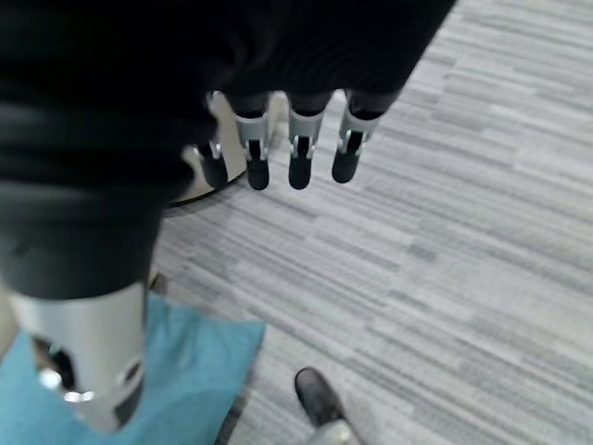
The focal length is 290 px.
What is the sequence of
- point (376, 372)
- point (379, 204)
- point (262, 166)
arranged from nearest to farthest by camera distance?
point (262, 166) < point (376, 372) < point (379, 204)

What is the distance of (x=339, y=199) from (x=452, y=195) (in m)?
0.260

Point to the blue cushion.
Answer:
(184,370)

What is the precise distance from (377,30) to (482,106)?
37.46 inches

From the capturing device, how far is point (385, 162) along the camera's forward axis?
0.746 m

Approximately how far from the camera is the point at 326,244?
66.2 cm

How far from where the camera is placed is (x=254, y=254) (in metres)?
0.669

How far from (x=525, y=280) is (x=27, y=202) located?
758 mm

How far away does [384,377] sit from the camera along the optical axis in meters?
0.535

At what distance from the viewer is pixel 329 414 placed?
1.531ft

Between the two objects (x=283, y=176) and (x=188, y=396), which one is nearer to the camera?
(x=188, y=396)

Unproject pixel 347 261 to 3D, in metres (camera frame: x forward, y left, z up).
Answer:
(0.638, -0.143, -0.055)

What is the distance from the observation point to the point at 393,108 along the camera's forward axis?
32.51 inches

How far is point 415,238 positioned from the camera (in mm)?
647

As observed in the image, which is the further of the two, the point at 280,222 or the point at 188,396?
the point at 280,222

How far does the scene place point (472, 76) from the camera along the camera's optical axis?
0.851 metres

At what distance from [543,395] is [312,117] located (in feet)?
2.158

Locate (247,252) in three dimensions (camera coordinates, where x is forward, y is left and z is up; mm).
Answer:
(672, 80, -37)
